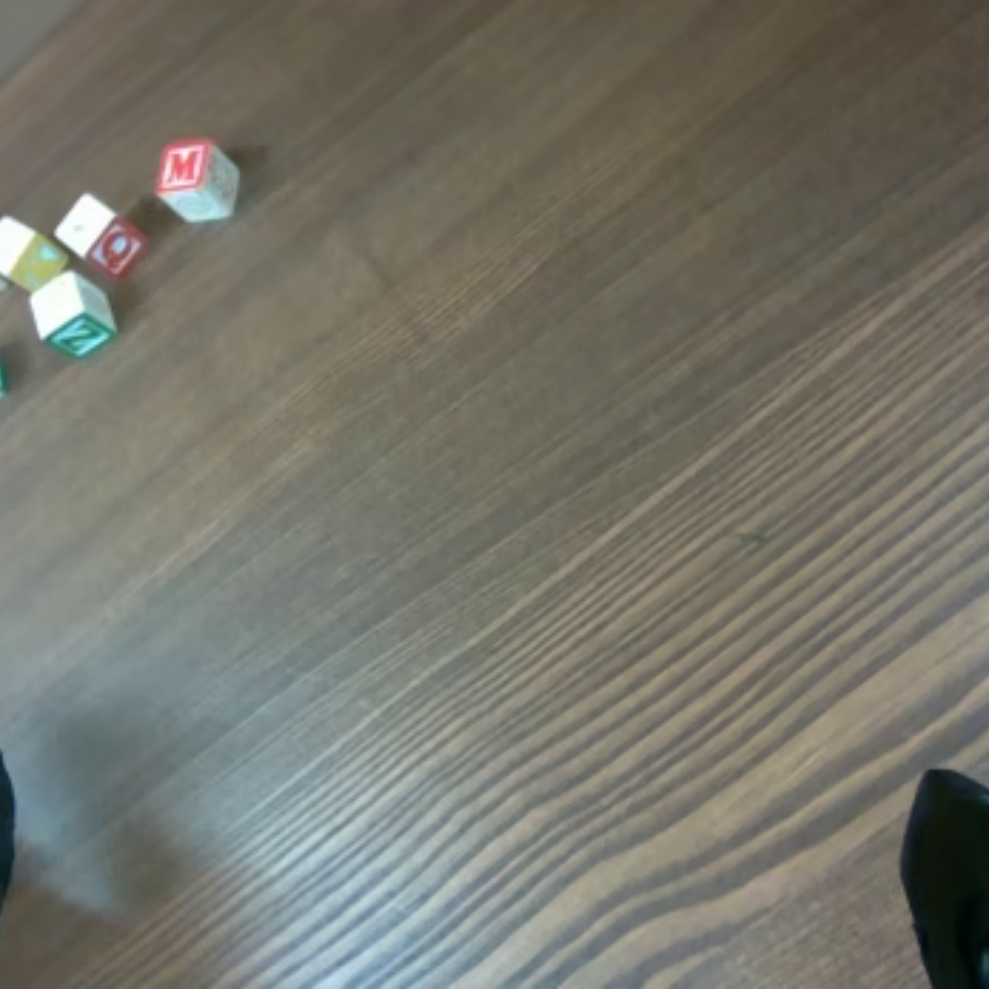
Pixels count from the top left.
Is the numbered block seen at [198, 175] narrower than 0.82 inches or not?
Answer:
Nope
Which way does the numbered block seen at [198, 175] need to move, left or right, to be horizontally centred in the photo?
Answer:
right
